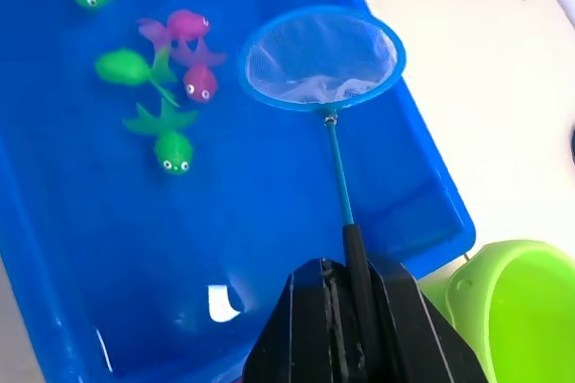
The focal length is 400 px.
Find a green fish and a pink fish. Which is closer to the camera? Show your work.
Green fish: at (122, 67), depth ≈ 20.1 cm
Pink fish: at (201, 85), depth ≈ 22.4 cm
Compare the depths: 20.1 < 22.4
Closer to the camera: green fish
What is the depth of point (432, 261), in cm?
18.9
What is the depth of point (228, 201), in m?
0.220
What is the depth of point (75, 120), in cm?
19.3
